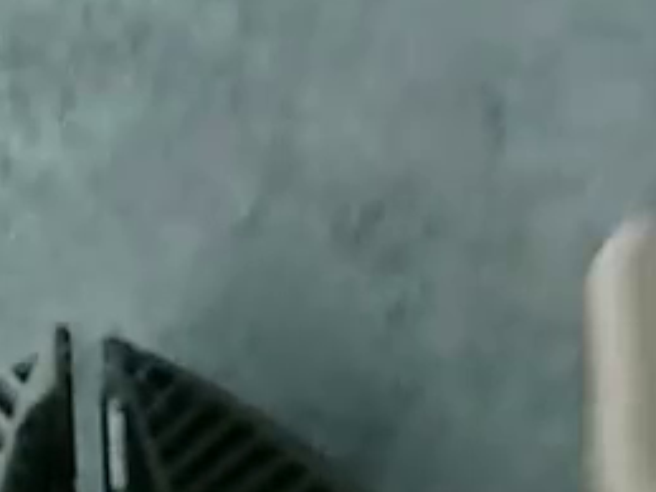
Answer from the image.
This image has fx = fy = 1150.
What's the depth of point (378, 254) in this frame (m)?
0.178 meters
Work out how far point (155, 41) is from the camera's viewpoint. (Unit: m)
0.175 meters
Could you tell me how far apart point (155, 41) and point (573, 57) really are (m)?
0.070 meters
